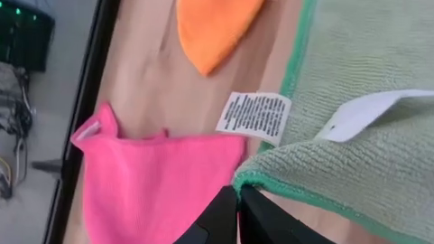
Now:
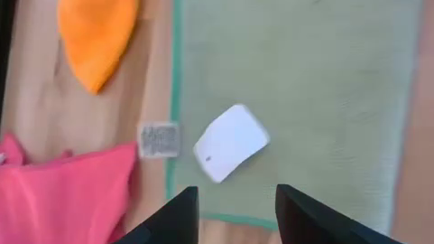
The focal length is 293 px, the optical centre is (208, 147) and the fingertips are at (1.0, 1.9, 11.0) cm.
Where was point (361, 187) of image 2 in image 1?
out of view
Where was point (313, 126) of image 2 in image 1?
out of view
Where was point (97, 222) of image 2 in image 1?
[191, 209]
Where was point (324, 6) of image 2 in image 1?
out of view
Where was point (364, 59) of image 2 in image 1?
out of view
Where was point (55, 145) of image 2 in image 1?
[151, 122]
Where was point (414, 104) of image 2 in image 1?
out of view
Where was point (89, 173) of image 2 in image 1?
[188, 156]
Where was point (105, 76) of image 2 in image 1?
[218, 58]
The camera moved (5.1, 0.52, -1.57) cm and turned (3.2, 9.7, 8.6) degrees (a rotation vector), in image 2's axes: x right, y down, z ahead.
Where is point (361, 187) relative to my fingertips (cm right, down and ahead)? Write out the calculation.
Match in image 1: out of view, so can't triangulate
Depth by eye ≈ 17.4 cm
Right of the camera = (x − centre x) × depth ÷ focal length = (361 − 208) × 17.4 ÷ 293 = 9.1 cm
Down from the camera = (y − centre y) × depth ÷ focal length = (187 − 147) × 17.4 ÷ 293 = 2.4 cm
From the fingertips = (right, down, depth) − fingertips = (9.1, 2.4, 17.4) − (1.0, 1.9, 11.0) = (8.1, 0.5, 6.4) cm
Would closing now pinch that exact spot? no
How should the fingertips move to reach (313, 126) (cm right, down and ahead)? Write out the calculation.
Match in image 1: out of view, so can't triangulate
Depth by eye ≈ 18.8 cm
Right of the camera = (x − centre x) × depth ÷ focal length = (313 − 208) × 18.8 ÷ 293 = 6.7 cm
Down from the camera = (y − centre y) × depth ÷ focal length = (126 − 147) × 18.8 ÷ 293 = -1.3 cm
From the fingertips = (right, down, depth) − fingertips = (6.7, -1.3, 18.8) − (1.0, 1.9, 11.0) = (5.7, -3.2, 7.8) cm
Would closing now pinch that exact spot? no
